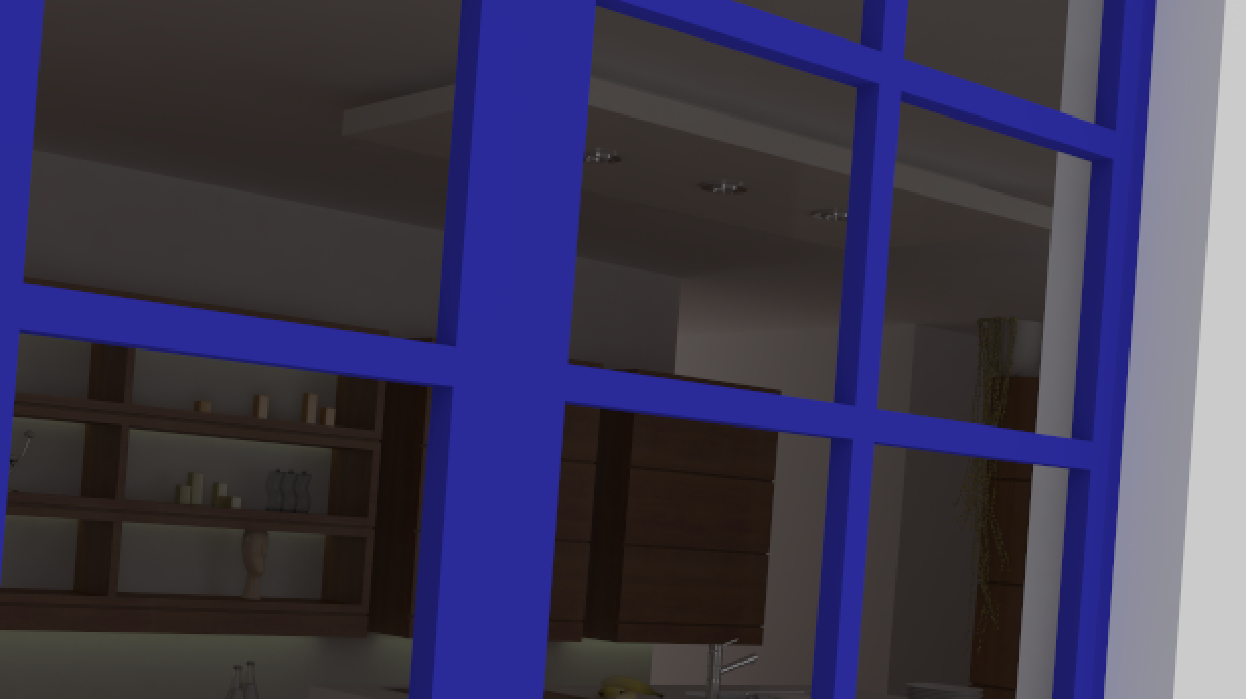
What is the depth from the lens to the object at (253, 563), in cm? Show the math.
Edges: (257, 528), (247, 599)
True size across the line of sight ≈ 27.3 cm
Size in pixels = √((257 - 247)² + (599 - 528)²) = 72 px
Focal length ≈ 1800 px
Distance from the camera = focal length × true size / size in pixels = 1800 × 27.3 / 72 = 682.5 cm
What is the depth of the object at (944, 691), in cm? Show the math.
Edges: (906, 691), (981, 694)
True size across the line of sight ≈ 24.3 cm
Size in pixels = √((981 - 906)² + (694 - 691)²) = 75 px
Distance from the camera = focal length × true size / size in pixels = 1800 × 24.3 / 75 = 583.2 cm
